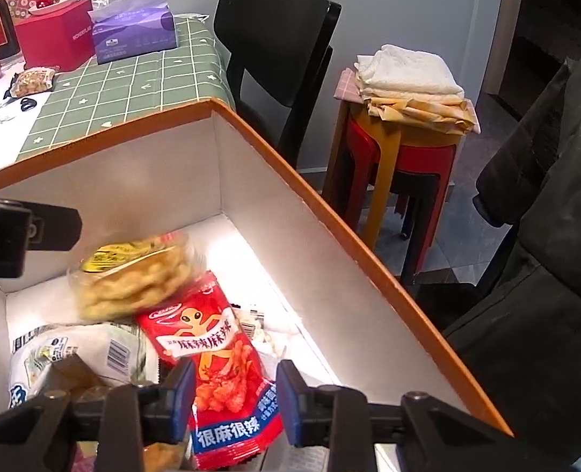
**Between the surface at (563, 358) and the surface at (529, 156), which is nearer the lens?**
surface at (563, 358)

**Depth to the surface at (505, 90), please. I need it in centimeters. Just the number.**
241.0

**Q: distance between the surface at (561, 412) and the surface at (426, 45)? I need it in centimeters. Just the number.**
105.3

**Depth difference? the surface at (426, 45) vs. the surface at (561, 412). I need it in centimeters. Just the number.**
70.5

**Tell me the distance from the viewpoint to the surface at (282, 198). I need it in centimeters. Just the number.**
23.5

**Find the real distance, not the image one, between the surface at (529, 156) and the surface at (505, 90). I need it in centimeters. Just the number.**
236.8

